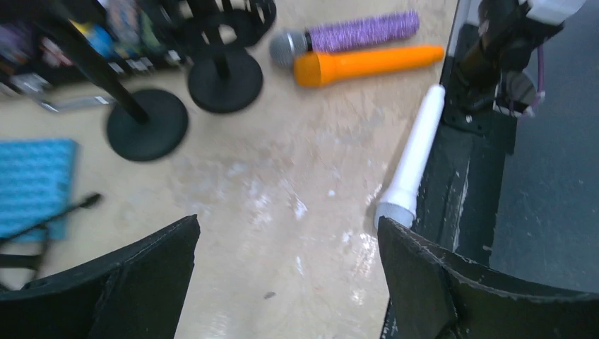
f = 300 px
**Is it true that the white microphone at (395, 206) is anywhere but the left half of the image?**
yes

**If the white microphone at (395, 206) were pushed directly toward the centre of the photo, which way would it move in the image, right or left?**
left

